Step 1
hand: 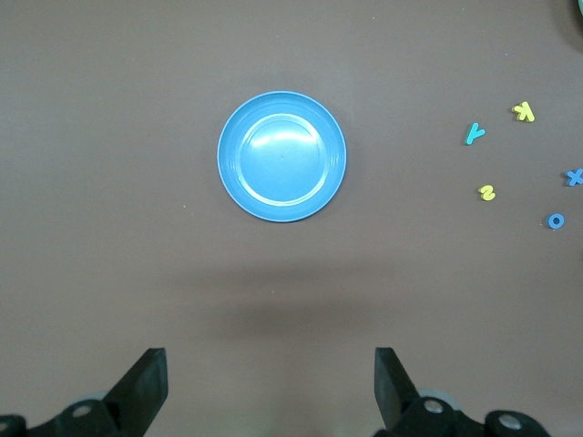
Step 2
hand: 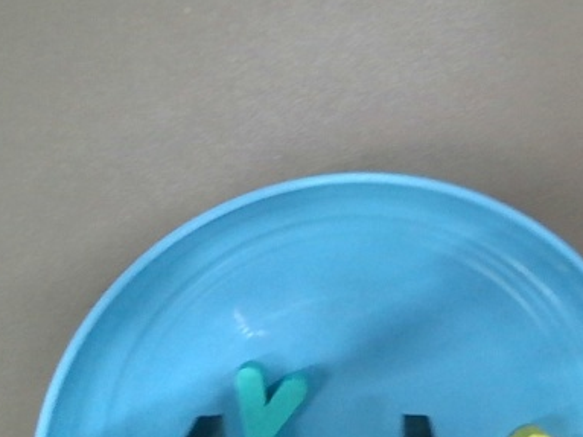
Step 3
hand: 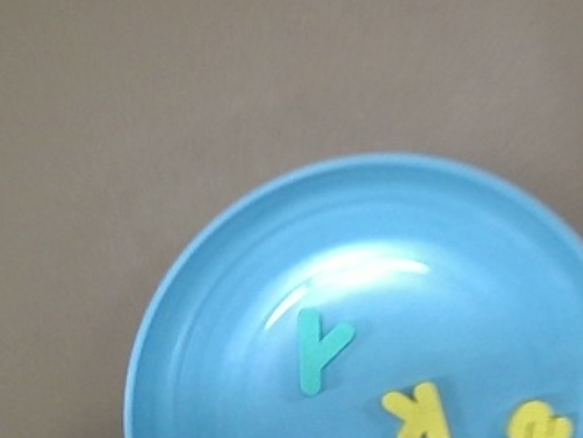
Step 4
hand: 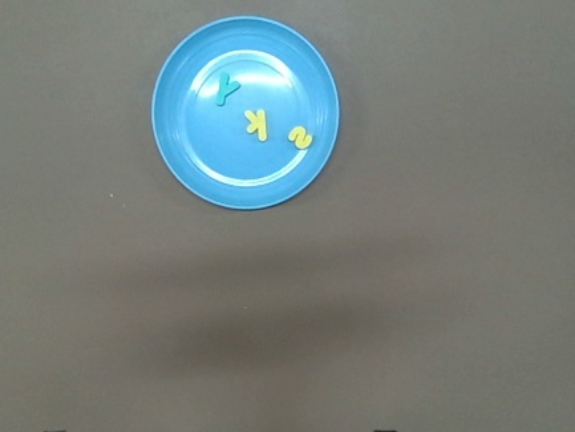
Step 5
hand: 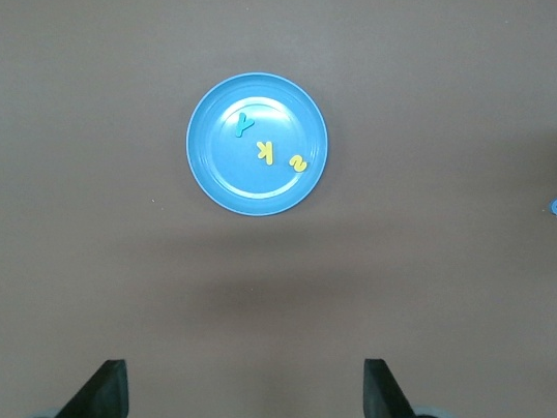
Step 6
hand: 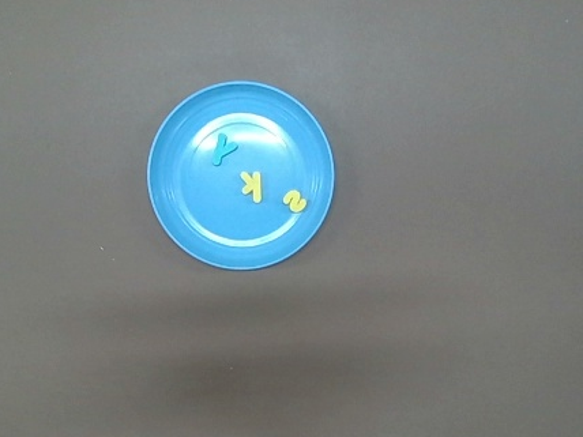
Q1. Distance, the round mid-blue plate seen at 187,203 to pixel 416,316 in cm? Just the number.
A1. 28.9

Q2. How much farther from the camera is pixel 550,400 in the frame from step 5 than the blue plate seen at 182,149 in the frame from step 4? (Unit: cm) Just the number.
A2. 9.2

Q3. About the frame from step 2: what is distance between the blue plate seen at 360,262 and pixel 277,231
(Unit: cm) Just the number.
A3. 2.8

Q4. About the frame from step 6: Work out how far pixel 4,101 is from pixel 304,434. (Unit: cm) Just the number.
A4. 50.6

